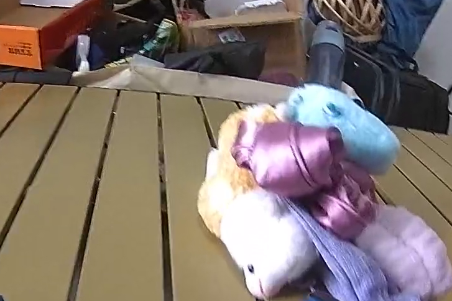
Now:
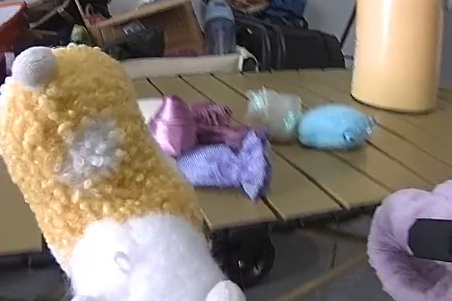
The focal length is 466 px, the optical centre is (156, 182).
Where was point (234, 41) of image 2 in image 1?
[340, 75]
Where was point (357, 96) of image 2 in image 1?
out of view
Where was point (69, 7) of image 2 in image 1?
out of view
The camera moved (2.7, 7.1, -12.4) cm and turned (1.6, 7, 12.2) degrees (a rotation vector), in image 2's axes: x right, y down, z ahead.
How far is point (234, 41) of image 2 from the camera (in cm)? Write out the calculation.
In image 1: (340, 75)
Lens distortion: too large to triangulate
Estimated depth ≈ 99.2 cm
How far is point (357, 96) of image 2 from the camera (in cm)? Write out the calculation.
In image 1: out of view, so can't triangulate
Estimated depth ≈ 65.8 cm
